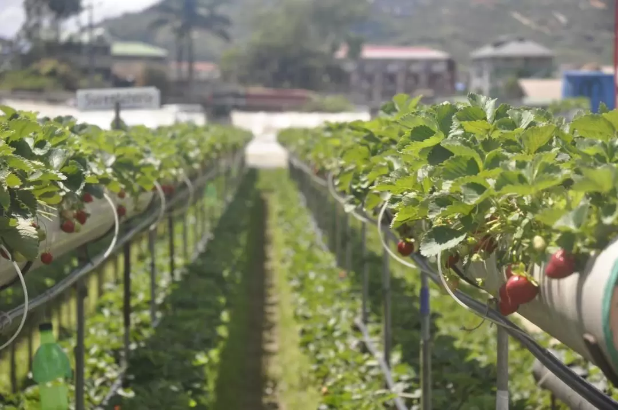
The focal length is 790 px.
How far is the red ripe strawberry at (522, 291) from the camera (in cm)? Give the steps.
Edge pixels: (505, 288), (538, 288)
Actual size ≈ 9.3 cm
Size in the image = 538 − 505 = 33 px
Distance = focal length × actual size ÷ size in the image = 790 × 9.3 ÷ 33 = 222.6 cm
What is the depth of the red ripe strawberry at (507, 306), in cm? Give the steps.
Edge pixels: (498, 302), (516, 311)
Actual size ≈ 6.2 cm
Size in the image = √((516 − 498)² + (311 − 302)²) = 20 px
Distance = focal length × actual size ÷ size in the image = 790 × 6.2 ÷ 20 = 244.9 cm
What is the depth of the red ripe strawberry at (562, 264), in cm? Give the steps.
Edge pixels: (545, 267), (576, 267)
Actual size ≈ 7.9 cm
Size in the image = 576 − 545 = 31 px
Distance = focal length × actual size ÷ size in the image = 790 × 7.9 ÷ 31 = 201.3 cm
